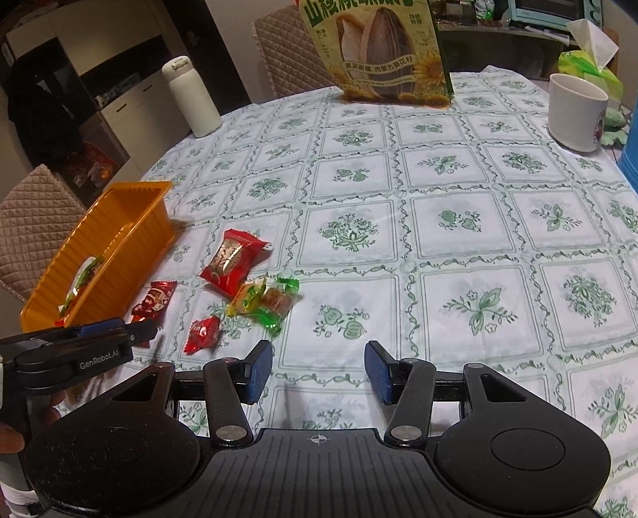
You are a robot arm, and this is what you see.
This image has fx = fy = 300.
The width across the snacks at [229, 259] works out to 34 millimetres.
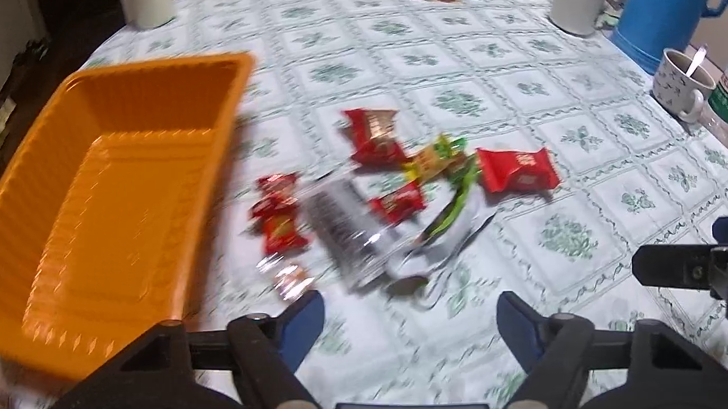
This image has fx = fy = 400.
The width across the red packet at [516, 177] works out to 34 millimetres.
